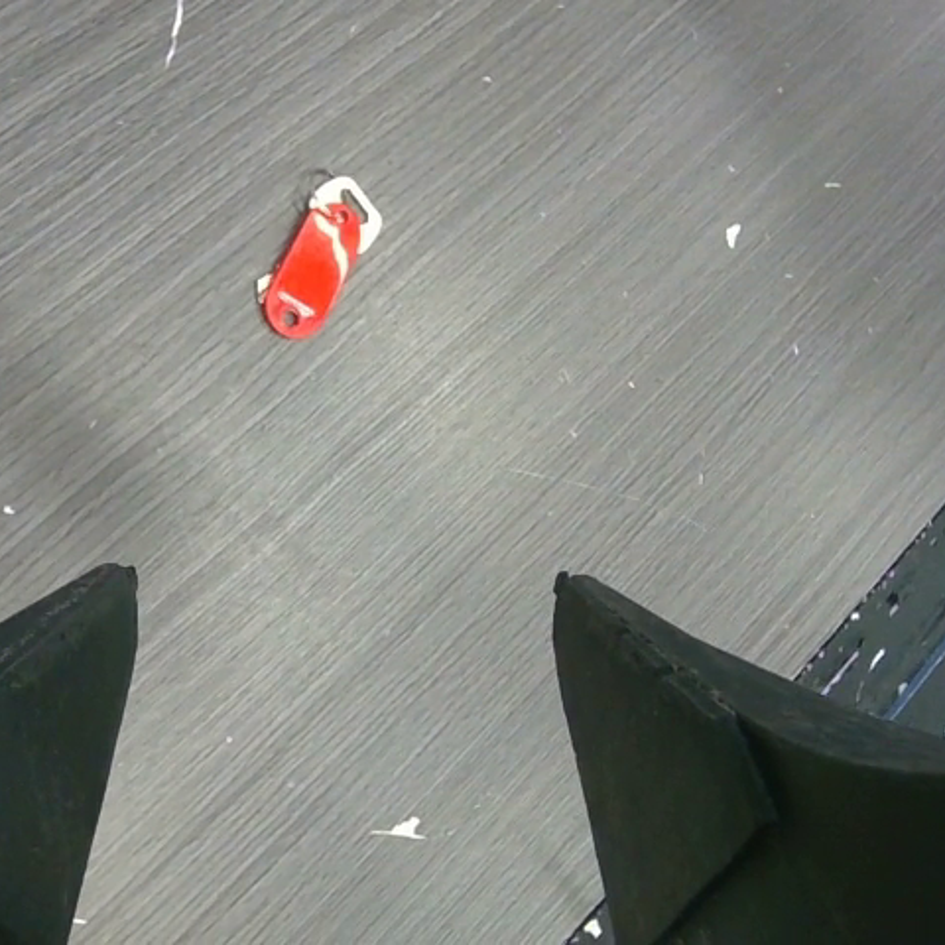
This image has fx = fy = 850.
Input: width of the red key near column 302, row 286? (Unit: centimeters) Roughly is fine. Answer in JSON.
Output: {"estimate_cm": 2}
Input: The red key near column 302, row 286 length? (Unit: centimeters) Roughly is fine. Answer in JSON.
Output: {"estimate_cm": 6}
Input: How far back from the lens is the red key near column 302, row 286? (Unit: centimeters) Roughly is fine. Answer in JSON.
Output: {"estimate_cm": 29}
